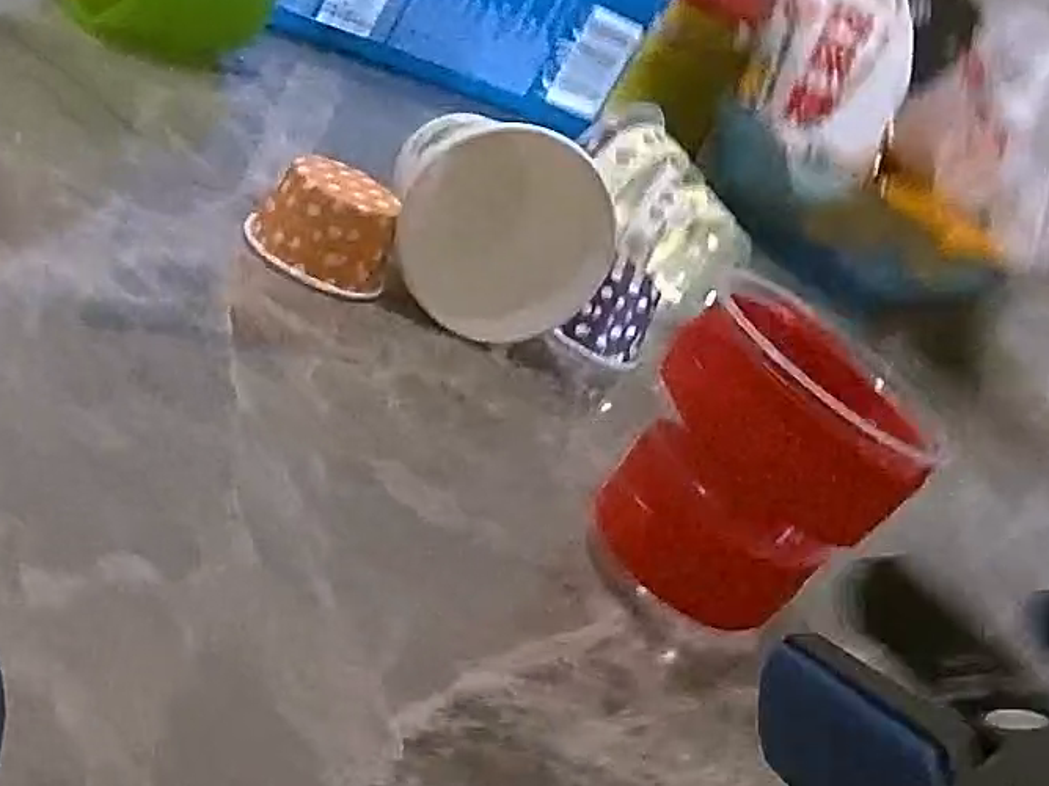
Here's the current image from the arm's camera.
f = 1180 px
[request] From the camera's perspective, is 'to the right of the white paper cup at [504, 231]' a wrong description of where the orange dotted cup at [321, 223] is?
A) yes
B) no
[reply] A) yes
[request] Suppose the white paper cup at [504, 231] gets towed away from the orange dotted cup at [321, 223]. Which side of the white paper cup at [504, 231] is at the front, left or right?
A) right
B) left
[reply] A) right
